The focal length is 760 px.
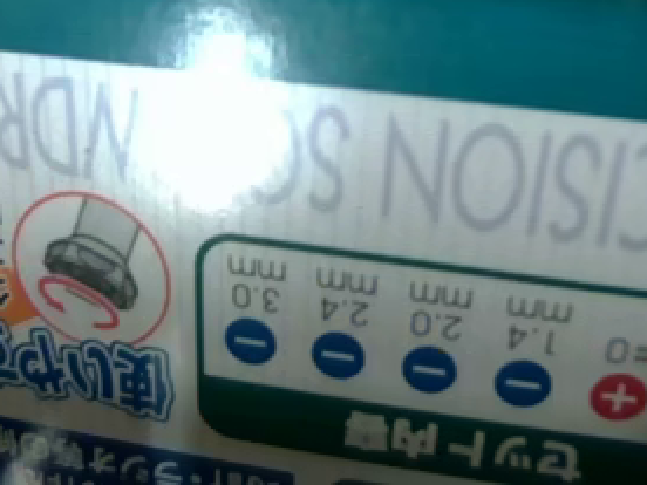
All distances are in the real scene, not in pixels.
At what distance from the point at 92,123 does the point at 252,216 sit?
0.040 ft

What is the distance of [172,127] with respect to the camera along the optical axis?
0.050 meters

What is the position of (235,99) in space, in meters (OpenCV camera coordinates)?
(-0.005, -0.009, 0.048)

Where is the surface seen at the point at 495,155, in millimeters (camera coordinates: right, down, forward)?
(11, -5, 46)

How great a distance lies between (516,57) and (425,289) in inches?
0.63

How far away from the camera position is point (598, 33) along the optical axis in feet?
0.138

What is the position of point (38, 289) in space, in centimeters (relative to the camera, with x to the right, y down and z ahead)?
(-2.1, 0.3, 5.7)

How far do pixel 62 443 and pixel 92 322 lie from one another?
0.012 metres

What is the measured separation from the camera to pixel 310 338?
5.4cm

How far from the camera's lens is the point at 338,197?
0.049 metres

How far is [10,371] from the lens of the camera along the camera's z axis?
0.061 meters

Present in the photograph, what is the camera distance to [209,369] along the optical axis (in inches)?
2.22

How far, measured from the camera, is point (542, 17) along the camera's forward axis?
43mm

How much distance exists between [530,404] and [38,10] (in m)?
0.042

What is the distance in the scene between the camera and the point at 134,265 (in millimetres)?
54

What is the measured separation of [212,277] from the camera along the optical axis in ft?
0.175
